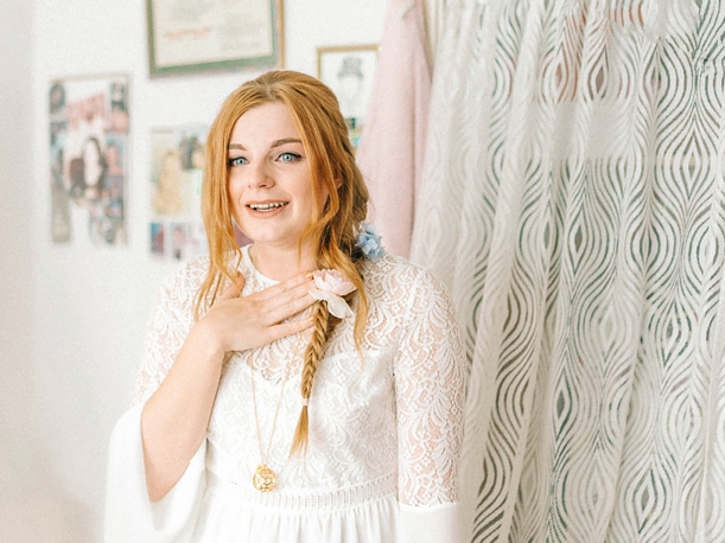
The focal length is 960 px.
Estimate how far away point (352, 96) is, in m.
1.806
